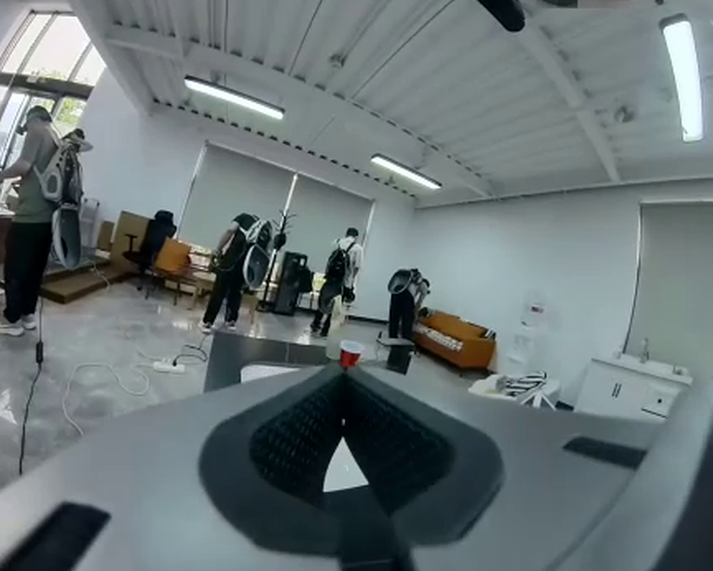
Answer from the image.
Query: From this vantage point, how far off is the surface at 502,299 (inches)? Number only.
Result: 138.6
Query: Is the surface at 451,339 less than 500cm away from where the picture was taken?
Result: Yes
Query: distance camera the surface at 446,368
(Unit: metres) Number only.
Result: 3.427
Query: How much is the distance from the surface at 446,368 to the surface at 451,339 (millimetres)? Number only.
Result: 431
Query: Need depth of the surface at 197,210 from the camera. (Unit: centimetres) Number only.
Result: 374.9
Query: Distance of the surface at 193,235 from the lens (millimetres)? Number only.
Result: 3810
